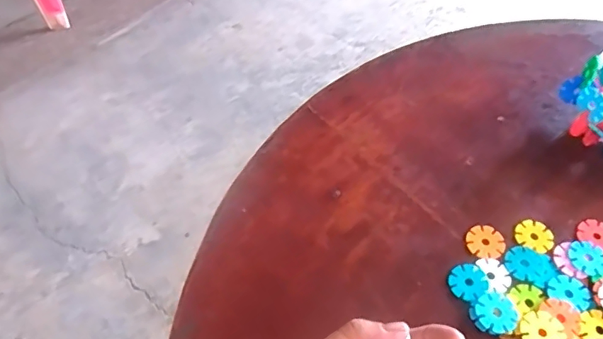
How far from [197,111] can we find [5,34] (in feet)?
2.11

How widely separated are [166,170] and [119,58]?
38.9 cm

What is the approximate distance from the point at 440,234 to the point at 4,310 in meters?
0.88

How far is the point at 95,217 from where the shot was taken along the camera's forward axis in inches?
41.55

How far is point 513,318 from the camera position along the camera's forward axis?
0.38m

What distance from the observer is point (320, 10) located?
1.39 meters

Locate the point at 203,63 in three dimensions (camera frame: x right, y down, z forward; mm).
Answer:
(-258, -280, 1300)

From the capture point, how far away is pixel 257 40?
4.432ft

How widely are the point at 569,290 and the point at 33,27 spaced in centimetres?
147.2

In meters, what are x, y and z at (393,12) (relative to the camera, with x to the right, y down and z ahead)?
(0.258, -0.439, 1.379)

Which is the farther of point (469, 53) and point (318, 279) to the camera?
point (469, 53)

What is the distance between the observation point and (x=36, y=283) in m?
0.96

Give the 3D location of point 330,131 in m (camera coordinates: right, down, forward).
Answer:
(0.030, -0.039, 0.505)

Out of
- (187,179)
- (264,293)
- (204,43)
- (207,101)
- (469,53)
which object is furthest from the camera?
(204,43)

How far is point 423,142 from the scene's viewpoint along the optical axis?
0.50 m

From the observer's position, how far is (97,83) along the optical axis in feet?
4.17

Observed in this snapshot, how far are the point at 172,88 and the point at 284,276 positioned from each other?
0.94 meters

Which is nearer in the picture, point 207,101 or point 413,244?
point 413,244

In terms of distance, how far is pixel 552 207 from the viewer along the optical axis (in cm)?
44.7

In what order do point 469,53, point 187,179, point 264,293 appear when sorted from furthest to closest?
1. point 187,179
2. point 469,53
3. point 264,293

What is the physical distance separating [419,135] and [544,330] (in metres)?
0.21

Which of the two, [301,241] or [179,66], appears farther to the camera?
[179,66]

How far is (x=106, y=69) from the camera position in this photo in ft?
4.25
